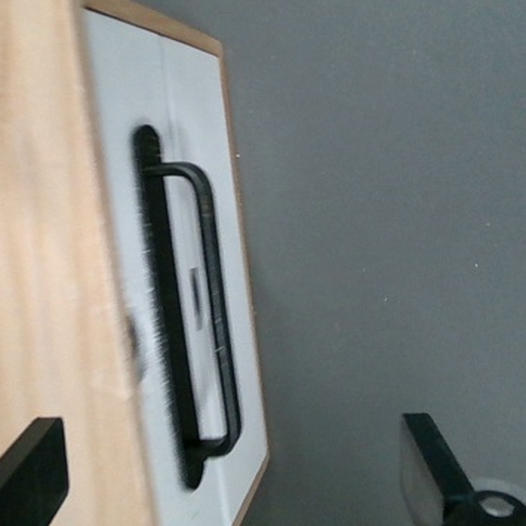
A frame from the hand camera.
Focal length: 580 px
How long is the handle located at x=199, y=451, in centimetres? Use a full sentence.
The longest side of the handle located at x=199, y=451 is approximately 16.7 centimeters.

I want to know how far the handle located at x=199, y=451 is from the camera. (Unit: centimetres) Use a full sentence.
From the viewpoint of this photo, the handle located at x=199, y=451 is 32.3 centimeters away.

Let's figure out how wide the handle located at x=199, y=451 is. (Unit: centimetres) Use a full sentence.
Side to side, the width of the handle located at x=199, y=451 is about 3.6 centimeters.

